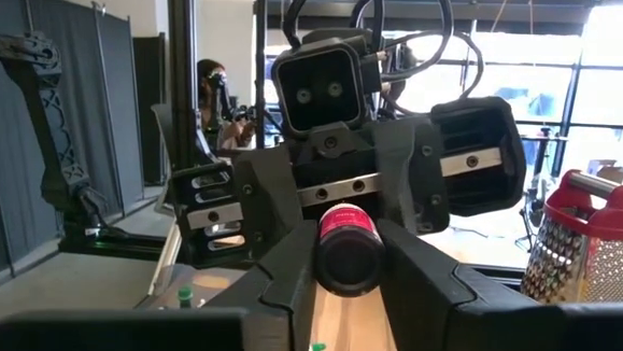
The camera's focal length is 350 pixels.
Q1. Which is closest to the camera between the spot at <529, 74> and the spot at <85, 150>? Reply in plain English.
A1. The spot at <85, 150>, it seems.

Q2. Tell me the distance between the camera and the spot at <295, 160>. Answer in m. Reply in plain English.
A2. Roughly 0.19 metres from the viewpoint.

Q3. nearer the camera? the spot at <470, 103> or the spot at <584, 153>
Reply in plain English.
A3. The spot at <470, 103> is closer to the camera.

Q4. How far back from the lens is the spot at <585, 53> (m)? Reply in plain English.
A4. That's 3.72 metres.

